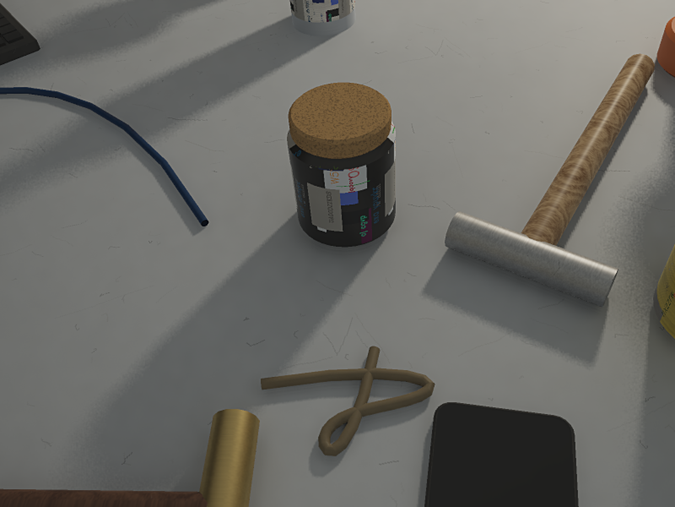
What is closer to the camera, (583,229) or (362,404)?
(362,404)

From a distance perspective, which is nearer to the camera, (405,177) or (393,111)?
(405,177)

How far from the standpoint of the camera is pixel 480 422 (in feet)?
1.24

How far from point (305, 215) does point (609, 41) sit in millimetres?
380

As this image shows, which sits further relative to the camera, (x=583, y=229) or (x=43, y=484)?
(x=583, y=229)

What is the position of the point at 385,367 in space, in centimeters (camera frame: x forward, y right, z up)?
(41.7, 2.9, -7.0)

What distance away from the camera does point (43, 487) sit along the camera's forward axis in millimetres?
377

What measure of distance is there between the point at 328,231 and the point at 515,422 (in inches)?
7.07

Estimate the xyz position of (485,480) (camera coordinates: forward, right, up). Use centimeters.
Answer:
(35.6, 7.8, -11.9)

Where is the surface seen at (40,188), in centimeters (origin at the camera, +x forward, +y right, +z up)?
(55.6, -24.4, 5.4)

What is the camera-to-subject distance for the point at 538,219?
461 mm

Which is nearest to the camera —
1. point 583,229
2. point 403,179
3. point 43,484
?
point 43,484

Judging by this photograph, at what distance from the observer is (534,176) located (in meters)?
0.53

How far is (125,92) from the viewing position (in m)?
0.65

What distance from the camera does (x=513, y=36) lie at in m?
0.67

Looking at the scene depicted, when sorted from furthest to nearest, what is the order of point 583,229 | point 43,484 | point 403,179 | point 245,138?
point 245,138
point 403,179
point 583,229
point 43,484

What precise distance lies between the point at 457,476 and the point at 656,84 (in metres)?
0.42

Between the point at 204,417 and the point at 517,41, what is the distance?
47.7cm

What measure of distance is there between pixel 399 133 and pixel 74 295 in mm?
289

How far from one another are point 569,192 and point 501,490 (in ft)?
0.73

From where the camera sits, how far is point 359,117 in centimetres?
43.2

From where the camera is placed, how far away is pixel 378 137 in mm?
427

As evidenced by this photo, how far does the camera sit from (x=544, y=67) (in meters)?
0.63
